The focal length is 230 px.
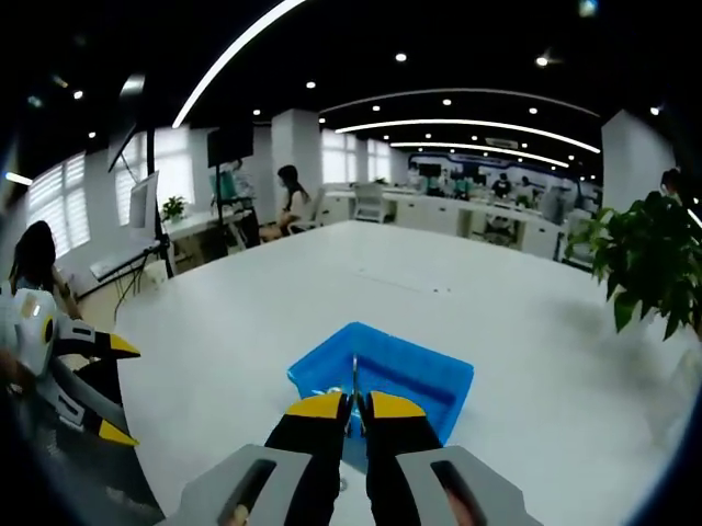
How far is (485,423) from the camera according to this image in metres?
0.19

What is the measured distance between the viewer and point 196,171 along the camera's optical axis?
10.629 feet

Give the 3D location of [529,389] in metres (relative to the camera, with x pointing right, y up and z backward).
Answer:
(0.235, -0.146, -0.219)

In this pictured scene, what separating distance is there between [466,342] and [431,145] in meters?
6.25

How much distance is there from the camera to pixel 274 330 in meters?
0.36

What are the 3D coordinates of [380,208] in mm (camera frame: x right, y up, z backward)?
(342, 936, -2905)

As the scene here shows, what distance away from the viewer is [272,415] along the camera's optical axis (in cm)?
21.7

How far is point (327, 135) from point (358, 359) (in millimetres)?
5807

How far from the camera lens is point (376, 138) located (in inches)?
210.89

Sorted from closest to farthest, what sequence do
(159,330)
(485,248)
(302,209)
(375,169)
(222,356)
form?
(222,356), (159,330), (485,248), (302,209), (375,169)

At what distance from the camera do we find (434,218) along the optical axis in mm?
2475

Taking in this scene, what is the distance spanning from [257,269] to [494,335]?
1.955ft

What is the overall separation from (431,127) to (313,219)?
4.62 m

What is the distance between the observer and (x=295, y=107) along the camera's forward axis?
126.92 inches

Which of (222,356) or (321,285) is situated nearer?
(222,356)

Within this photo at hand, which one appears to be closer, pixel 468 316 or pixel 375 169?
pixel 468 316

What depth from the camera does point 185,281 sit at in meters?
0.55

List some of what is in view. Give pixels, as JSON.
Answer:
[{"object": "thin tweezers", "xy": [355, 377]}]
